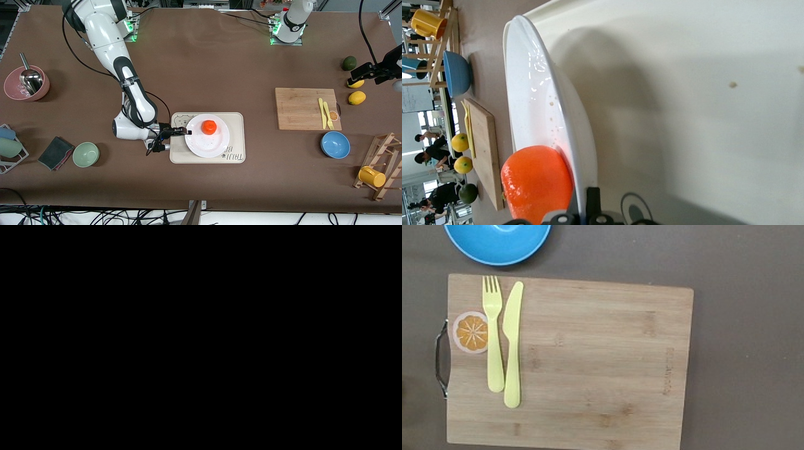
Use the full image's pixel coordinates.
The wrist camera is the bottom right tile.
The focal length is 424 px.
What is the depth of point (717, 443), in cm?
62.3
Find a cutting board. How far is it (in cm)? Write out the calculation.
Position in the image: (583, 371)
Edge pixels: (451, 358), (686, 371)
Span in the image = sqrt((686 - 451)^2 + (371 - 358)^2) = 235 px
True span ≈ 32.4 cm
Depth = focal length * true span / span in the image = 424 * 32.4 / 235 = 58.5 cm
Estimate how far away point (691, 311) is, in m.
0.582
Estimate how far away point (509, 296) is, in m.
0.565
